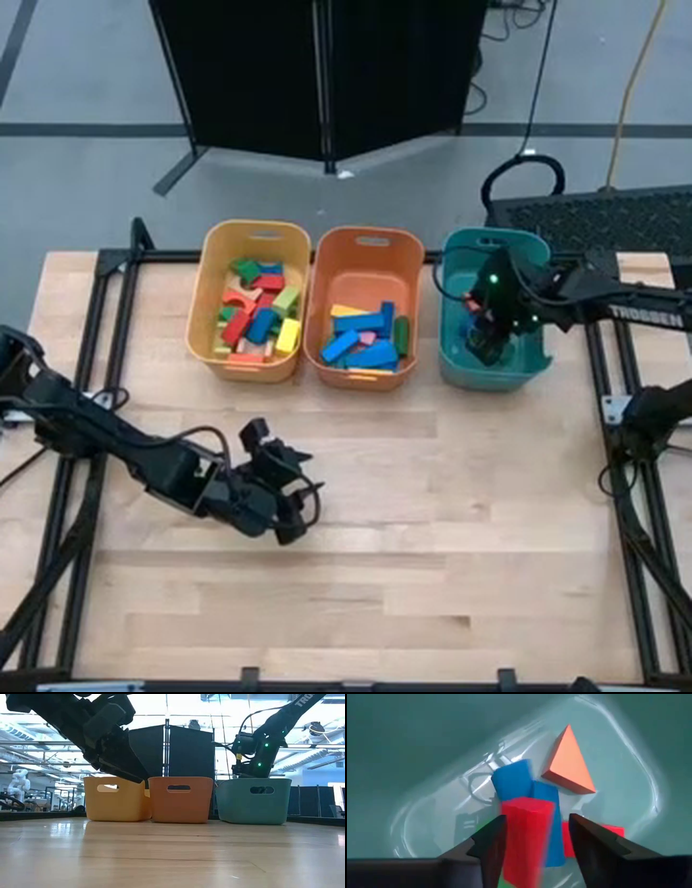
(1) how far is the red block at (x=526, y=837) off the gripper centerline, left or right?
Solution: 0.8 cm left
(2) In this picture, how far from the camera is the red block at (x=526, y=837)?
A. 20.0 cm
B. 43.7 cm
C. 4.2 cm
D. 9.1 cm
Solution: D.
